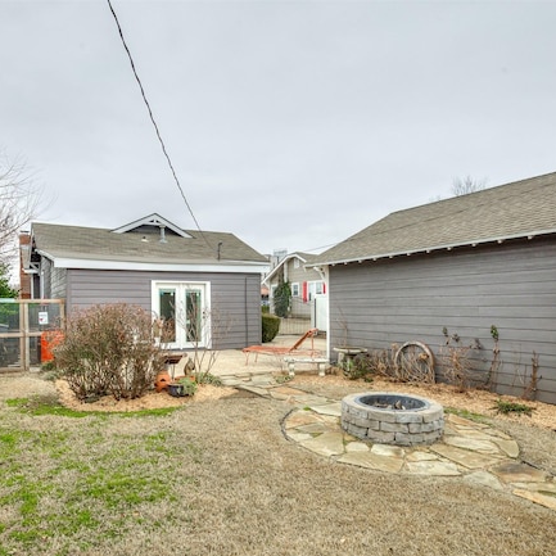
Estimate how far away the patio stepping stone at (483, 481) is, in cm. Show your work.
Edges: (463, 476), (504, 487)
Physical span ≈ 35.2 cm
Span in pixels = √((504 − 463)² + (487 − 476)²) = 42 px
Focal length ≈ 400 px
Distance = focal length × physical span / span in pixels = 400 × 35.2 / 42 = 335.2 cm
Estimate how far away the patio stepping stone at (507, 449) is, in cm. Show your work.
Edges: (498, 437), (516, 458)
Physical span ≈ 27.1 cm
Span in pixels = √((516 − 498)² + (458 − 437)²) = 28 px
Distance = focal length × physical span / span in pixels = 400 × 27.1 / 28 = 387.1 cm
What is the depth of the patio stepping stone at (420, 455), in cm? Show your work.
Edges: (406, 456), (437, 456)
Physical span ≈ 29.8 cm
Span in pixels = 437 − 406 = 31 px
Distance = focal length × physical span / span in pixels = 400 × 29.8 / 31 = 384.5 cm
